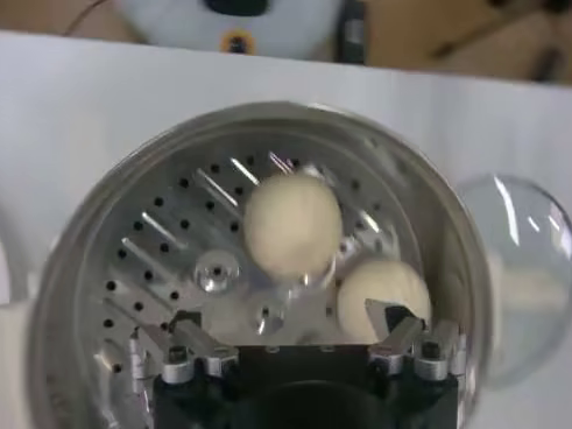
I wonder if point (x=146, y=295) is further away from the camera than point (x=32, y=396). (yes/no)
Yes.
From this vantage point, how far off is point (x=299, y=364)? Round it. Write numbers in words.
Fifteen centimetres.
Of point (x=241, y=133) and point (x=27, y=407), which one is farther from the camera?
Point (x=241, y=133).
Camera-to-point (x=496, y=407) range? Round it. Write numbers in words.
Fifty-three centimetres.
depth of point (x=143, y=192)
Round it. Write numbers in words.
Twenty-seven centimetres.
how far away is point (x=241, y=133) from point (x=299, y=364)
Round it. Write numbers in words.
Eighteen centimetres.
